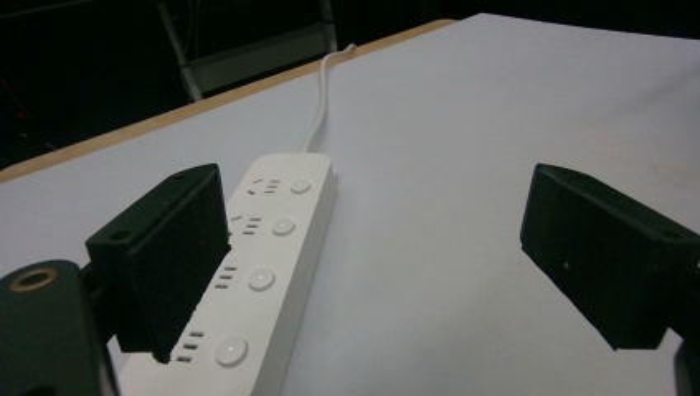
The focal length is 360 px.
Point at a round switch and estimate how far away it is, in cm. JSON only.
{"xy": [284, 226], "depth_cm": 23.5}
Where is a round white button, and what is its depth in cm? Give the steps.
Pixel: (231, 350)
Opposite edges: (231, 337), (231, 367)
Size in the image = 367 − 337 = 30 px
True size ≈ 1.4 cm
Distance = focal length × true size ÷ size in the image = 360 × 1.4 ÷ 30 = 16.8 cm
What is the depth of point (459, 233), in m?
0.254
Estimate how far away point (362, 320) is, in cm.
21.0
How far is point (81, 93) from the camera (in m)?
1.698
